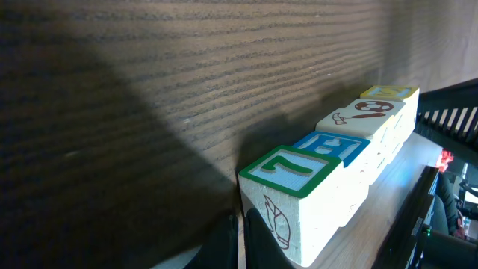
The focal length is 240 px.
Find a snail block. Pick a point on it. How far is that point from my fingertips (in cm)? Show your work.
Where the fingertips would meet: at (238, 221), depth ≈ 9.5 cm
Snail block: at (291, 183), depth ≈ 8.4 cm
Ahead = object depth - fingertip depth = 8.4 - 9.5 = -1.1 cm
Right of the fingertips ≈ 1.9 cm
Down from the fingertips ≈ -1.7 cm
Total distance = √(ahead² + right² + down²) = √((-1.1)² + 1.9² + (-1.7)²) = 2.8 cm
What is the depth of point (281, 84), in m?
0.11
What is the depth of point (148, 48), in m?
0.06
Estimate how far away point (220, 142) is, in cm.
8.7
